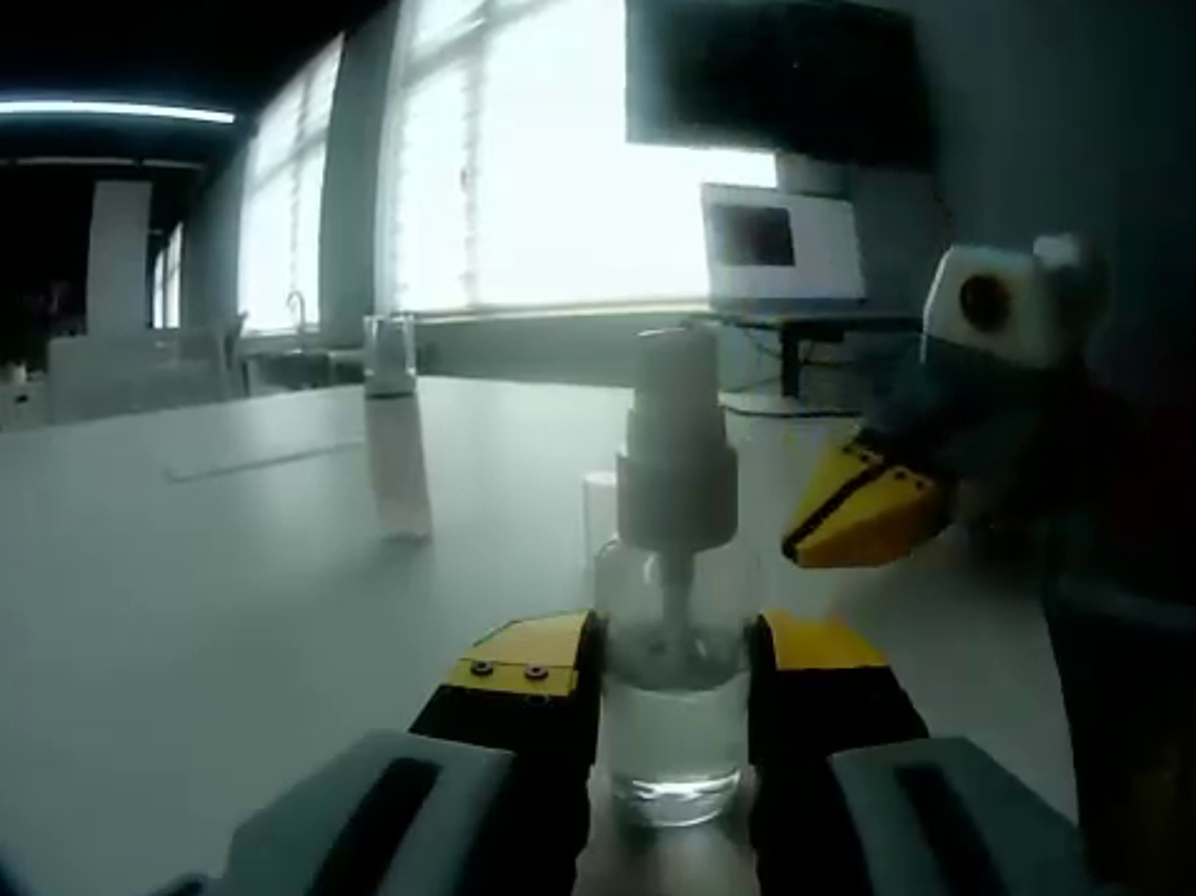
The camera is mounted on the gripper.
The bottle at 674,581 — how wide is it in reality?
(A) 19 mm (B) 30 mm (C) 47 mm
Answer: (B)
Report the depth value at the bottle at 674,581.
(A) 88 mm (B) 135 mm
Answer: (A)
